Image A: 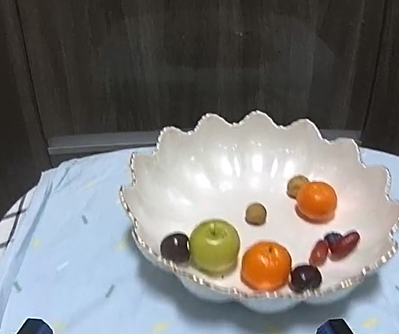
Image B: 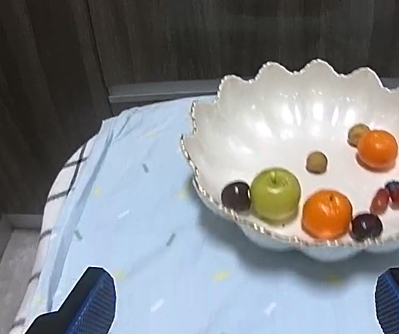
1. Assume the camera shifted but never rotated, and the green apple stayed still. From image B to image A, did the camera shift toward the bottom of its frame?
No
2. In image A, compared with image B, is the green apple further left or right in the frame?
Left
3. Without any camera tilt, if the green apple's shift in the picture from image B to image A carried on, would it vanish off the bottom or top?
Bottom
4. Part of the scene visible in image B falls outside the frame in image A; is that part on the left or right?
Left
